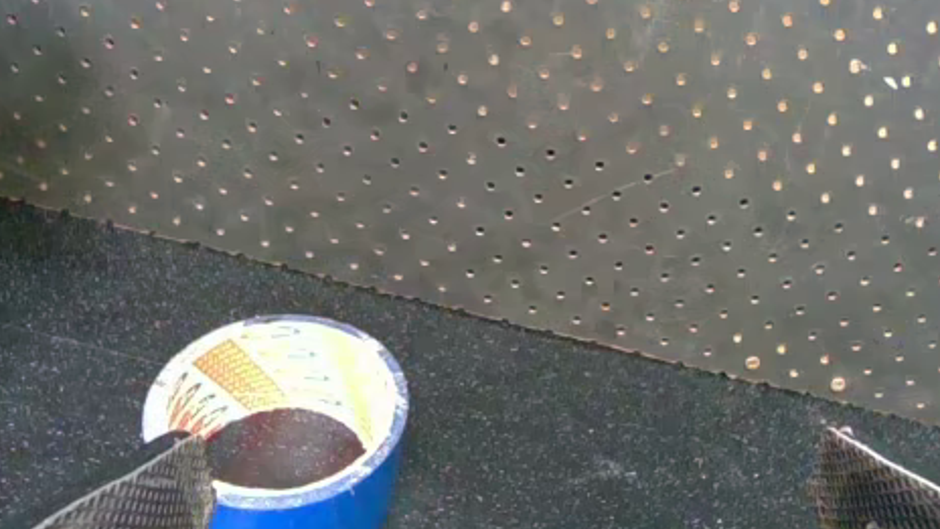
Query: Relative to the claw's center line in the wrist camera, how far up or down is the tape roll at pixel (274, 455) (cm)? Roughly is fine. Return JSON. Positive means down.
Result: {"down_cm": 13}
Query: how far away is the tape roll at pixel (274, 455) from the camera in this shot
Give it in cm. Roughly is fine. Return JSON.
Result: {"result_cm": 27}
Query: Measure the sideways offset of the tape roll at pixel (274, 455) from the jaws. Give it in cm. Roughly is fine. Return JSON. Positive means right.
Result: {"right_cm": -10}
